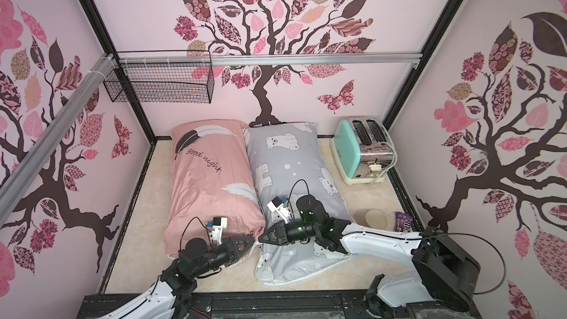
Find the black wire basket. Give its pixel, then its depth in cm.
(164, 79), 97.8 cm
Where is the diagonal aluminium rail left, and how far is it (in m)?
(105, 66), 0.846 m
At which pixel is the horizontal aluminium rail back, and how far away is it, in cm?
(169, 59), 92.7 cm
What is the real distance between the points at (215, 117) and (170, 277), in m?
0.769
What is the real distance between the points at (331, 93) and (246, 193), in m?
0.634
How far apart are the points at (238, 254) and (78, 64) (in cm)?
77.4
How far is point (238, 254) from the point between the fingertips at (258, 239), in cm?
8.6
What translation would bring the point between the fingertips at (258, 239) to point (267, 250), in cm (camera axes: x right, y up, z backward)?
3.1, -6.2, -6.9
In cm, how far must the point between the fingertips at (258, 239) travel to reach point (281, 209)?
11.9
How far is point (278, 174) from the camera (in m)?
0.900
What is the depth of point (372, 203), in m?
1.000
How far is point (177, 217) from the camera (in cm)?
82.9
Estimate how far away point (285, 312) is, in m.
0.746
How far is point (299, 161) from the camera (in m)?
0.927
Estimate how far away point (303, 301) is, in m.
0.779
